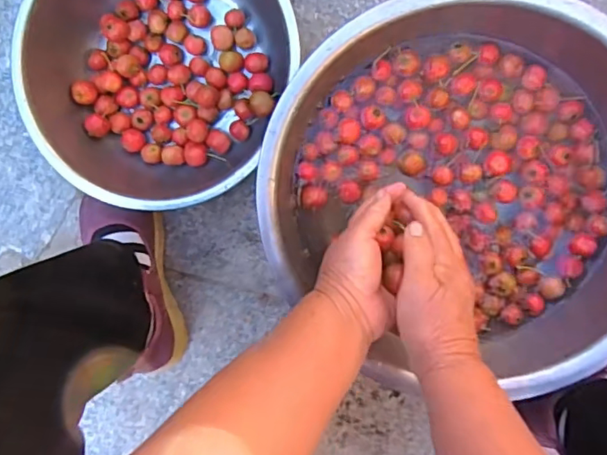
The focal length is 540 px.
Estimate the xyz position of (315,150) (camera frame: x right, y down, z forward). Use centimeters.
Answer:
(1.1, -8.6, 58.1)

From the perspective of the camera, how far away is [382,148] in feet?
1.922

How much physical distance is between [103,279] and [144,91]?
9.59 inches

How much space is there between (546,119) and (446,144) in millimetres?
105

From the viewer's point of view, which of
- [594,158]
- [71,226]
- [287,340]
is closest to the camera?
[287,340]

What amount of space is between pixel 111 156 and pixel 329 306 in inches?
14.18

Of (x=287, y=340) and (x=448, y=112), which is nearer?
(x=287, y=340)

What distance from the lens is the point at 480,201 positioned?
1.943 ft

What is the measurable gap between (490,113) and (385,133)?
0.110 meters

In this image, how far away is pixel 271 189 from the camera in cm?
53.7

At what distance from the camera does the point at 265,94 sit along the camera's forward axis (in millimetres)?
606

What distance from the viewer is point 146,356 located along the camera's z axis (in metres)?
0.595

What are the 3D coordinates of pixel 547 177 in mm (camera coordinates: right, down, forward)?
(250, -56, 585)

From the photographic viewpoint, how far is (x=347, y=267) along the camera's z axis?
0.460 metres

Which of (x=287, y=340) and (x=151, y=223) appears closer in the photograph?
(x=287, y=340)

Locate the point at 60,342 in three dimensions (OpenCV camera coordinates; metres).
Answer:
(-0.209, 0.097, 0.462)

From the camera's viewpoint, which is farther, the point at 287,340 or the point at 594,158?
the point at 594,158

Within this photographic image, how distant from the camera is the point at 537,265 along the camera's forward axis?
604 millimetres

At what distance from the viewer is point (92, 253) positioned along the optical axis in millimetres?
489

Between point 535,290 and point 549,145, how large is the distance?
153mm

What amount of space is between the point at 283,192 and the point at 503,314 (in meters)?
0.269

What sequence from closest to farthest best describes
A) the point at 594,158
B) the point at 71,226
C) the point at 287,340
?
the point at 287,340, the point at 594,158, the point at 71,226

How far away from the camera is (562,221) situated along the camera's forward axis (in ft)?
1.944
